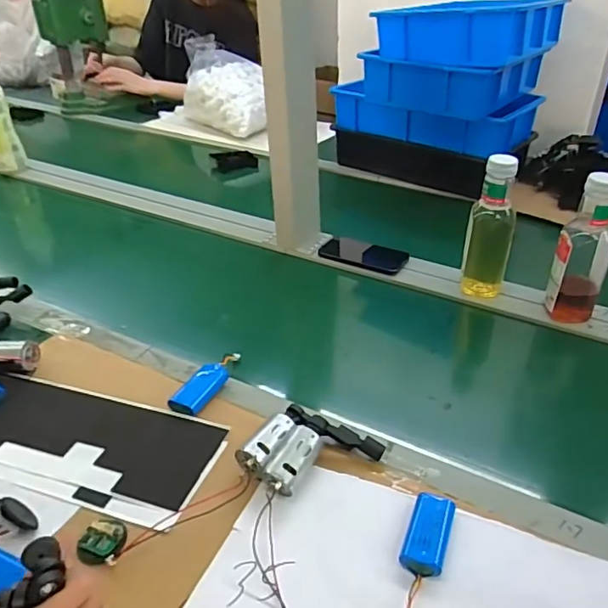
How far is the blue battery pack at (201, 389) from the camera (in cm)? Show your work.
Endpoints: (177, 412), (224, 365)
Real span ~ 7.5 cm
Span in the image = sqrt((224 - 177)**2 + (412 - 365)**2) = 66 px
Focal length ~ 520 px
Distance = focal length * real span / span in the image = 520 * 7.5 / 66 = 59.1 cm
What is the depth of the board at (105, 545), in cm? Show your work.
Endpoints: (77, 542), (126, 542)
Real span ~ 4.2 cm
Span in the image = 126 - 77 = 49 px
Distance = focal length * real span / span in the image = 520 * 4.2 / 49 = 44.6 cm
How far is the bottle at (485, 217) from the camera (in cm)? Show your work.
Endpoints: (503, 153), (477, 297)
Real span ~ 21.1 cm
Span in the image = sqrt((503 - 477)**2 + (297 - 153)**2) = 146 px
Distance = focal length * real span / span in the image = 520 * 21.1 / 146 = 75.2 cm
